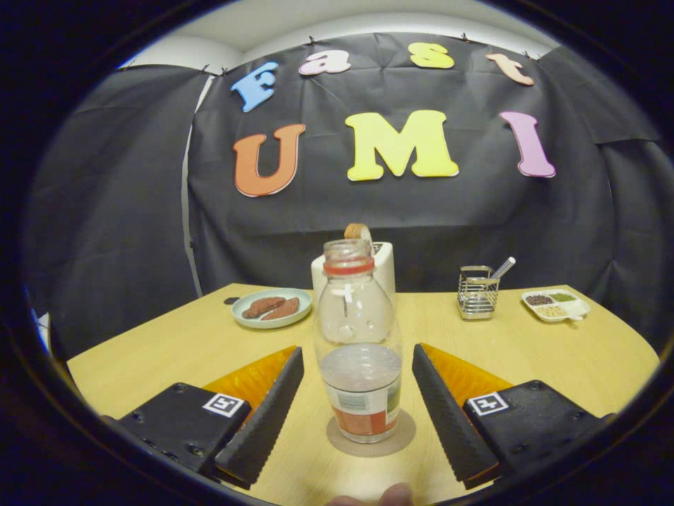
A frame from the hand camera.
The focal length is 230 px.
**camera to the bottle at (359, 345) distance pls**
11.5 cm

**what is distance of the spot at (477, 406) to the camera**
5.7 cm

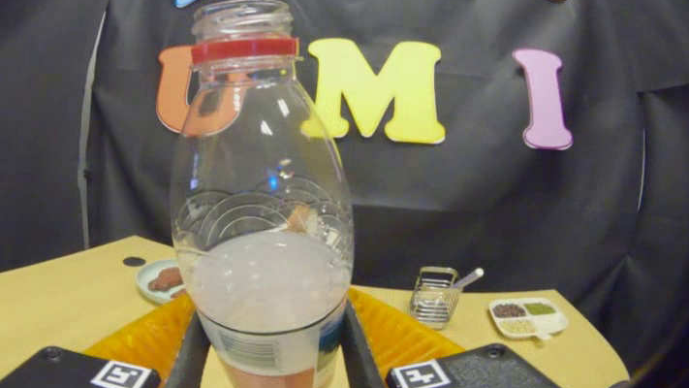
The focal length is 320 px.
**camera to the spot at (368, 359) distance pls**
9.1 cm

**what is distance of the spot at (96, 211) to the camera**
85.2 cm

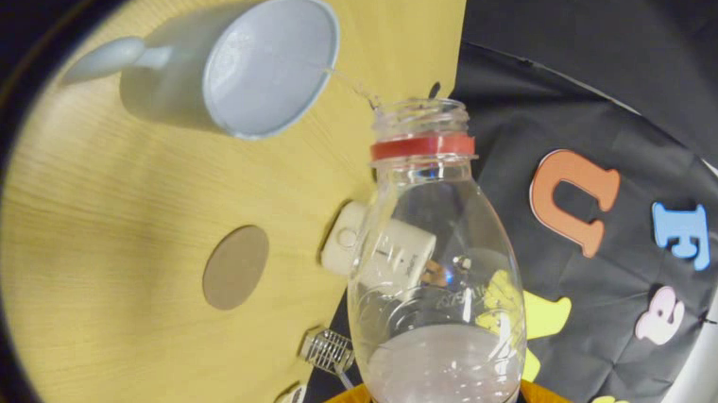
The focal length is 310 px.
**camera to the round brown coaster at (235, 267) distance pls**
33.3 cm

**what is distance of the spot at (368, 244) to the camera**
9.2 cm

